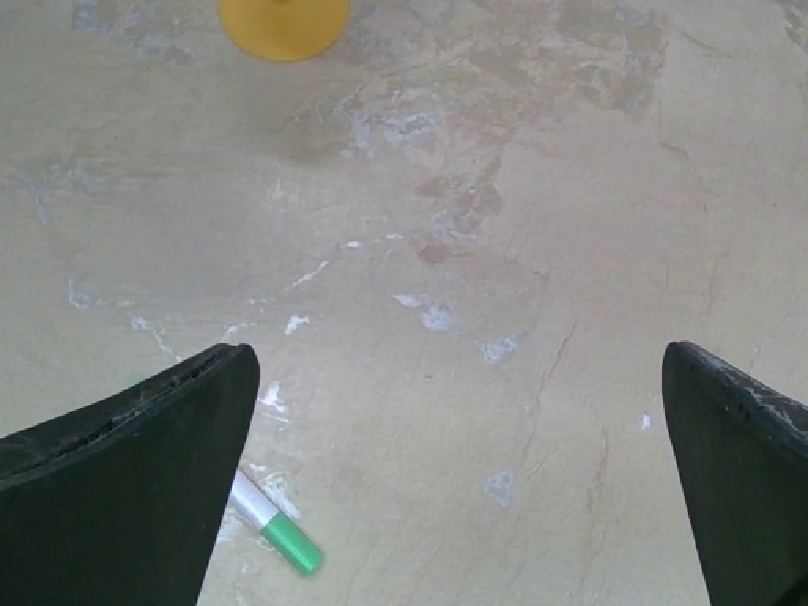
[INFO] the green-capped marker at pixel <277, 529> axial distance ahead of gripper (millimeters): 32
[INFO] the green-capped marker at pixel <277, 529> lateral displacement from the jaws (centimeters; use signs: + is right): -9.2
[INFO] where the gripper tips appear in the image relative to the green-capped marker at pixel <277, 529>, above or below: above
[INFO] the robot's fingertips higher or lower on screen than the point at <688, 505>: higher
